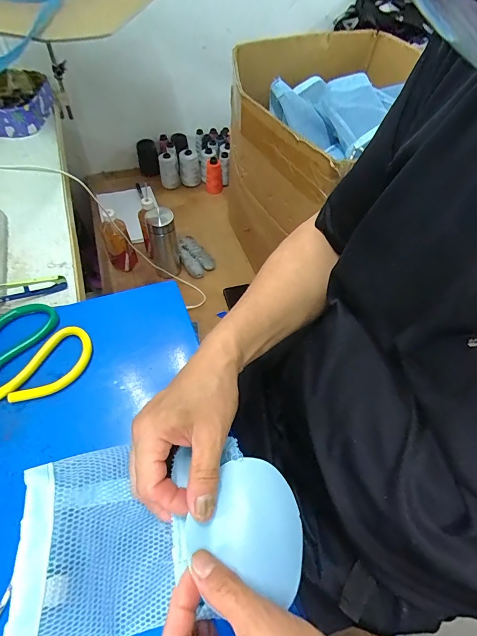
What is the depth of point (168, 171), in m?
1.105
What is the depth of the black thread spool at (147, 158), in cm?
119.3
